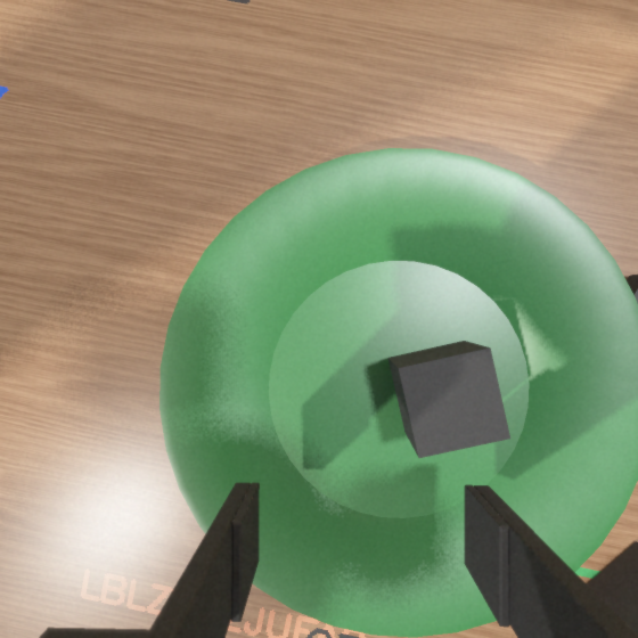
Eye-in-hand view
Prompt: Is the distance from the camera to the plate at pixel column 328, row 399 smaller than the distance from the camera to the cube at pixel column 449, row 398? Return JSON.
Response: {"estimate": false}

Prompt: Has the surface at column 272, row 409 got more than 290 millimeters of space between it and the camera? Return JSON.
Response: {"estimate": false}

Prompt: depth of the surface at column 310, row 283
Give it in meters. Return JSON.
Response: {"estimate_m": 0.162}

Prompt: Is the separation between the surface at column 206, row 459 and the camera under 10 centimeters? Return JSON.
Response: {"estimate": false}

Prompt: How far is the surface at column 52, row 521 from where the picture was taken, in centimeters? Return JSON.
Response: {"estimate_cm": 17.4}

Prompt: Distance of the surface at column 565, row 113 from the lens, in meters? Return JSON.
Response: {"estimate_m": 0.163}

